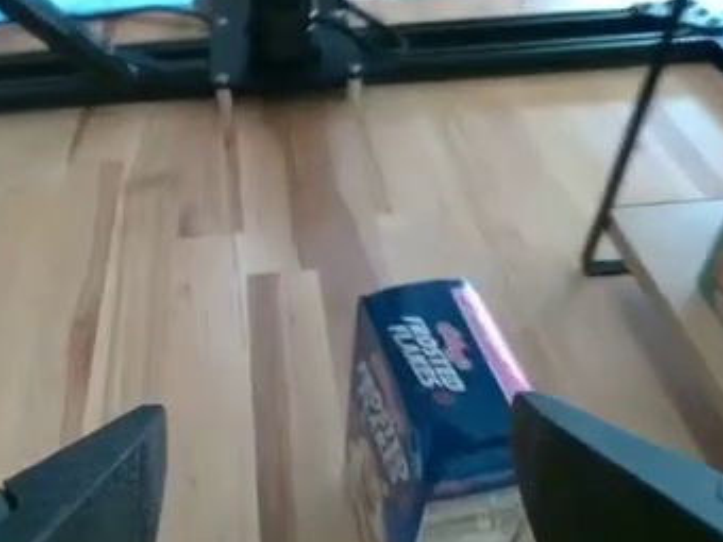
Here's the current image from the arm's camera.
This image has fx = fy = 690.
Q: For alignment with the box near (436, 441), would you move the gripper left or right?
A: Right
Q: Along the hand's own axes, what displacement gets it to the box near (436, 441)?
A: 3.6 centimetres to the right, 5.1 centimetres down and 7.5 centimetres forward
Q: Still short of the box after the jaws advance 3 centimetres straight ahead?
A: Yes
